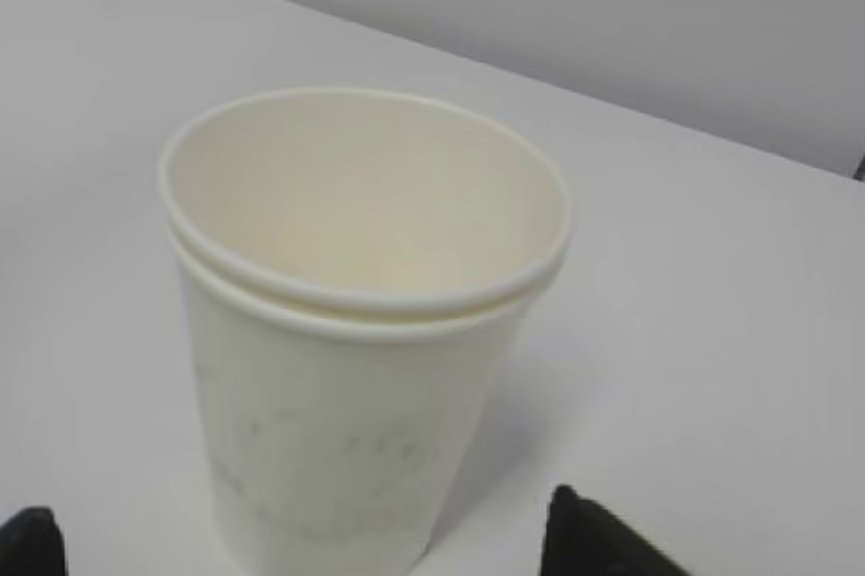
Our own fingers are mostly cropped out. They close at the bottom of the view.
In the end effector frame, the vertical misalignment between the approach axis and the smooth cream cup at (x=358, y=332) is 2.0 cm up.
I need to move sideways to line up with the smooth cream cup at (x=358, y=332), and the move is 0.9 cm to the right.
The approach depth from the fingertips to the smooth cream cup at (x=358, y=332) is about 3.4 cm.
